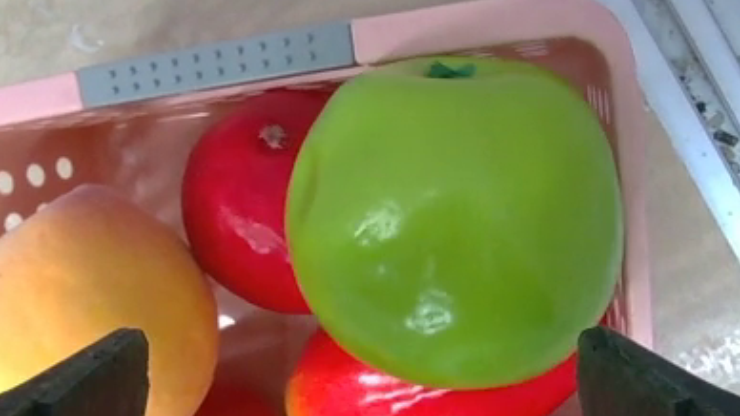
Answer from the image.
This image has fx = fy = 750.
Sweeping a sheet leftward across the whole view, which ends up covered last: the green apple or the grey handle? the grey handle
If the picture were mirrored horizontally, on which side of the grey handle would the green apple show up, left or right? left
